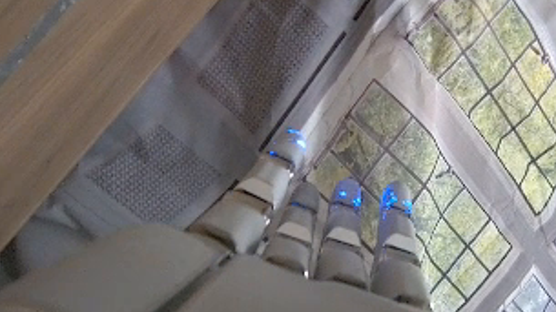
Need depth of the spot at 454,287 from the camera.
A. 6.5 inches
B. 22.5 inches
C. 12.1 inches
B
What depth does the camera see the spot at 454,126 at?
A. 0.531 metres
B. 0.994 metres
A
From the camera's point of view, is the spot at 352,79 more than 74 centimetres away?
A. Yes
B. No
B
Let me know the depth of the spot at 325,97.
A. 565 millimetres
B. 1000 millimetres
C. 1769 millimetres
A
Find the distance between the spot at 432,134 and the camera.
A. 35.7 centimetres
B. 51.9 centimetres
B
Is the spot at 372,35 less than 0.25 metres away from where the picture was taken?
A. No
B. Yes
A
